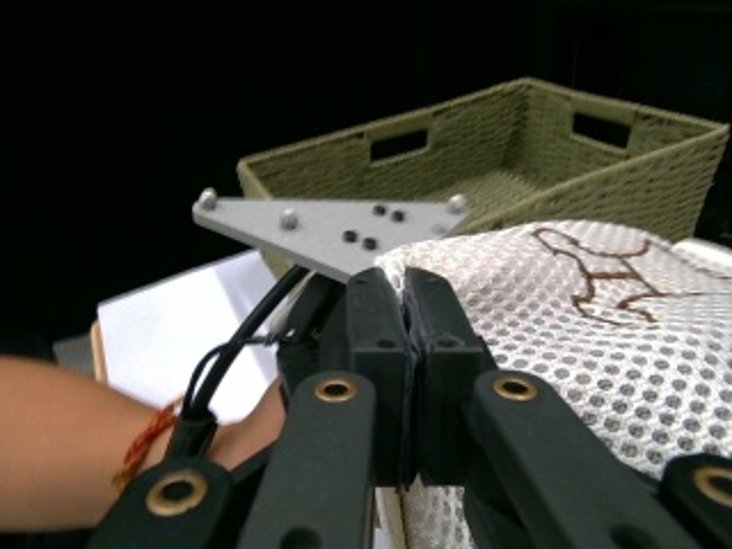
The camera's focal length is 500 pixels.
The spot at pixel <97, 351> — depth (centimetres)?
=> 47 centimetres
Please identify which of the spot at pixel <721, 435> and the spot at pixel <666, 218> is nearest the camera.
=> the spot at pixel <721, 435>
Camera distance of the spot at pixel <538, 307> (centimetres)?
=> 15 centimetres
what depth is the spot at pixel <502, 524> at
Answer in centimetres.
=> 7 centimetres
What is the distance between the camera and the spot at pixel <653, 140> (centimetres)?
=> 49 centimetres
